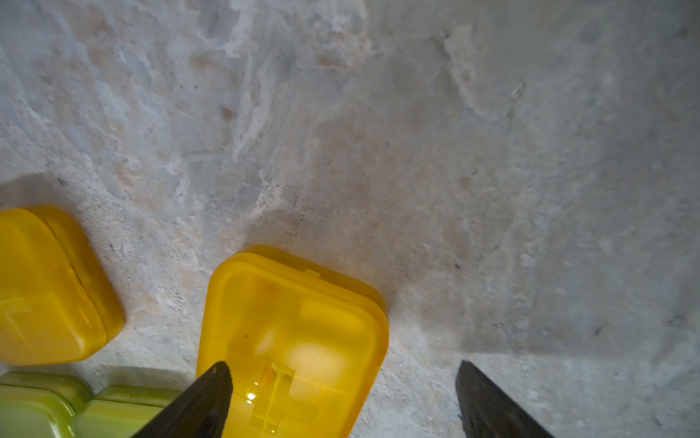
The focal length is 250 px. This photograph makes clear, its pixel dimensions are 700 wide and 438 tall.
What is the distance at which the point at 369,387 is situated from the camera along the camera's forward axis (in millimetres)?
100

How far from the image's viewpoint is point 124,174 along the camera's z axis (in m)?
0.11

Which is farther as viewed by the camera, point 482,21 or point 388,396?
point 388,396

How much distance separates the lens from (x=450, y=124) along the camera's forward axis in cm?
8.2

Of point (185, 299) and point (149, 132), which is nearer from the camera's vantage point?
point (149, 132)

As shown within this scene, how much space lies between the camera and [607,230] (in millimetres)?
83

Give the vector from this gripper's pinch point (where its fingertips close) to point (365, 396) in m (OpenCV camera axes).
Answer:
(0.010, 0.012, 0.006)

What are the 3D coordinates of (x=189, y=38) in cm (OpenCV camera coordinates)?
(-5.3, -6.4, 8.7)

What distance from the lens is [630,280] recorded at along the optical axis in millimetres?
87

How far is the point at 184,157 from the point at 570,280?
15.5 cm

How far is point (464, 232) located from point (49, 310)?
18.2 centimetres

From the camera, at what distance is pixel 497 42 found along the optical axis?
0.07 meters

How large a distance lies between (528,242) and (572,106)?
1.63 inches

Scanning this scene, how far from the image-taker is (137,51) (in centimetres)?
9.1

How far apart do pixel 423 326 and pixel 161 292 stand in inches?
5.00

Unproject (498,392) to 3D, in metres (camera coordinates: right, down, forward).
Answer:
(0.050, 0.046, 0.076)

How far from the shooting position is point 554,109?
0.08 meters

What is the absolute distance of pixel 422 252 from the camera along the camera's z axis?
0.10 meters

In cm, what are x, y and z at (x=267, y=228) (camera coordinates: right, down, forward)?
(-3.0, -0.1, 10.3)

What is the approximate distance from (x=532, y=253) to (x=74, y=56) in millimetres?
187

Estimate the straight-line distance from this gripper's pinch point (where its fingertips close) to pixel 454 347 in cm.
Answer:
5.0

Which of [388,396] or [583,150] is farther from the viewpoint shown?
[388,396]

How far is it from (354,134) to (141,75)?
84mm

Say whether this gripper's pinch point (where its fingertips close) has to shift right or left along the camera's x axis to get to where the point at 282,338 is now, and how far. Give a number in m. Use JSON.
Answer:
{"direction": "left", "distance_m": 0.023}

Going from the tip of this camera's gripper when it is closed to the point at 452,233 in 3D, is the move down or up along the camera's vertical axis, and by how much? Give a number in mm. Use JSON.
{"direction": "up", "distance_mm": 50}
